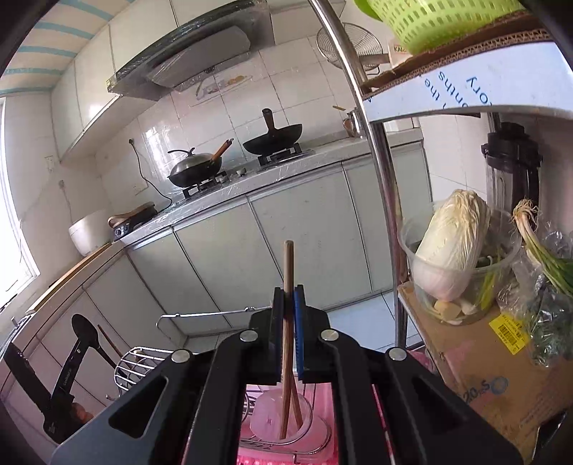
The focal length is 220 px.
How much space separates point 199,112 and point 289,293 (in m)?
1.500

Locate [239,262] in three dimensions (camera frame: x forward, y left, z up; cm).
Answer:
(98.6, 22.2, -11.7)

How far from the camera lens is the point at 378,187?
32.92 inches

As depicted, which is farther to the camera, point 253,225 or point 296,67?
point 296,67

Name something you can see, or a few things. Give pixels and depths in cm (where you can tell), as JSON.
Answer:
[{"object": "pink tray", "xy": [251, 454]}, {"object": "wooden chopstick", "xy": [288, 272]}, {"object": "translucent cup", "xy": [265, 411], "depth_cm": 16.6}]

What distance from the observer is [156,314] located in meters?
1.070

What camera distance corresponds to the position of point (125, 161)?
4.315 feet

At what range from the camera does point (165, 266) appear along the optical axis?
3.316ft

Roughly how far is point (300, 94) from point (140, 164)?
4.096ft

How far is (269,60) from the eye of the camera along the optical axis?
106.8cm

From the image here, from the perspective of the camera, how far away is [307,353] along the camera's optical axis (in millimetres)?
74

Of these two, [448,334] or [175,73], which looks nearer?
[448,334]

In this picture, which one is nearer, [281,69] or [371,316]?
[371,316]

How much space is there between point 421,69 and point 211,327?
4.574 feet

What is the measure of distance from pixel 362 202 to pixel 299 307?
2.749 feet

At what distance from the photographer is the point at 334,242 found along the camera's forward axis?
94.0 centimetres

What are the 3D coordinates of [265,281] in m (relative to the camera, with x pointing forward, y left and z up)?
(1.030, 0.107, -0.215)

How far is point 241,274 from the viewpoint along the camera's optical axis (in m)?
1.015
